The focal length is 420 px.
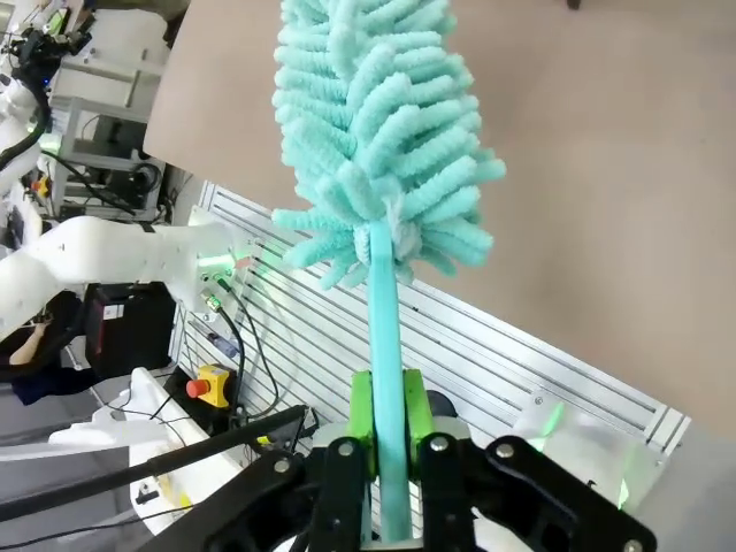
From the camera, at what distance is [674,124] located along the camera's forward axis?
1.022 feet

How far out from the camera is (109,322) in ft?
5.711

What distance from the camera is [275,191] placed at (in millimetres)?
587

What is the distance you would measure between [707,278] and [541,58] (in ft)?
0.956

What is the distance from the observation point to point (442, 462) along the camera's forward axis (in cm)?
9.6

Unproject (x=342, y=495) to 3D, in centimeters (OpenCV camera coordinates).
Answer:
(-0.6, 4.8, 8.7)

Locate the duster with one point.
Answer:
[381,125]

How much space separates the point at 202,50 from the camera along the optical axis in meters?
0.684

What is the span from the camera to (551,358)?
51.1cm

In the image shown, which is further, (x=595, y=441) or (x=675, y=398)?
(x=595, y=441)

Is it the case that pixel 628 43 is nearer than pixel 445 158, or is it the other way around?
pixel 445 158

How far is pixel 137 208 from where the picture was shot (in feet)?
6.421

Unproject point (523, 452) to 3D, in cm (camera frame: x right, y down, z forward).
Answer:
(4.0, 4.3, 9.6)

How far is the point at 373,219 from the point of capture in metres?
0.140

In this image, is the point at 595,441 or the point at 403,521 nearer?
the point at 403,521

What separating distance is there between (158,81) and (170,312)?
5.300 feet

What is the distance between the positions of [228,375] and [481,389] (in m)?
0.529

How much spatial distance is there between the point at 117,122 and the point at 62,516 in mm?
2727
